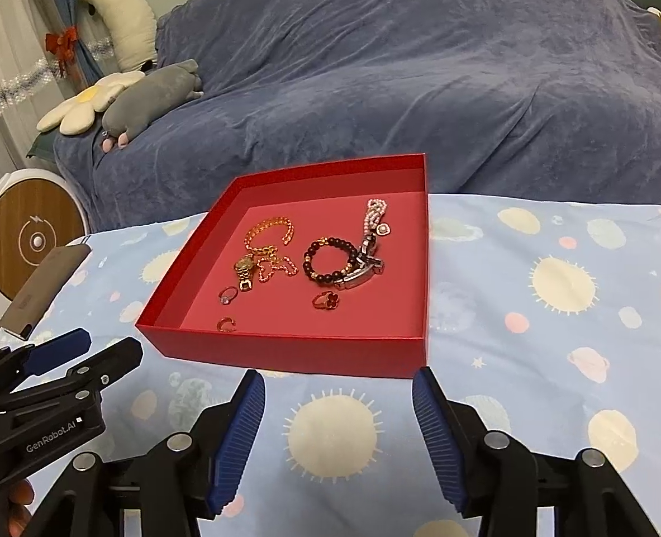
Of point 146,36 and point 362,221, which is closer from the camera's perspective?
point 362,221

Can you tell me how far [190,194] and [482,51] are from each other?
0.977 metres

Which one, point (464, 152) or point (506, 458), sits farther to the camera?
point (464, 152)

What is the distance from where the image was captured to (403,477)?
0.590 ft

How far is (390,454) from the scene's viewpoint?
193 millimetres

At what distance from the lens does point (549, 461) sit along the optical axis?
66 millimetres

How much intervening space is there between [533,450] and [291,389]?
17.7 centimetres

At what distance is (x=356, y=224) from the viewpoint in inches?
14.51

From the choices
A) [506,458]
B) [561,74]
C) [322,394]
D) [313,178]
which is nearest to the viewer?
[506,458]

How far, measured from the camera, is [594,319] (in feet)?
0.712

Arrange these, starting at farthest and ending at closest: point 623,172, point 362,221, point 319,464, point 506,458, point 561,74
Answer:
point 561,74
point 623,172
point 362,221
point 319,464
point 506,458

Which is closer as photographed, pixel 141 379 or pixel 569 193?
pixel 141 379

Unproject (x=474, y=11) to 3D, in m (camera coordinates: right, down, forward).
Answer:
(0.454, -0.838, 0.807)

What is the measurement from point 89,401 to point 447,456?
0.137m

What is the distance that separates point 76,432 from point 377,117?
0.776 metres

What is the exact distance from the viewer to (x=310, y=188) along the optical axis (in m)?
0.415

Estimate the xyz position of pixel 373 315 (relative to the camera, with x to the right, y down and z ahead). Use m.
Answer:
(0.035, 0.038, 0.277)

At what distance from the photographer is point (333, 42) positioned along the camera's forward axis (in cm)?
95.1

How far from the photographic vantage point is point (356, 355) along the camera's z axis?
21.5cm

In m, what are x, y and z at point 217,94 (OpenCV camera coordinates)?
(-0.410, -0.634, 1.090)

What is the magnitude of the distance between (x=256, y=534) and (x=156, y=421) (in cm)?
13.2

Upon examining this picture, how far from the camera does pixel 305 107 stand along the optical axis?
778 millimetres

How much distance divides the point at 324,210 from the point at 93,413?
1.090ft
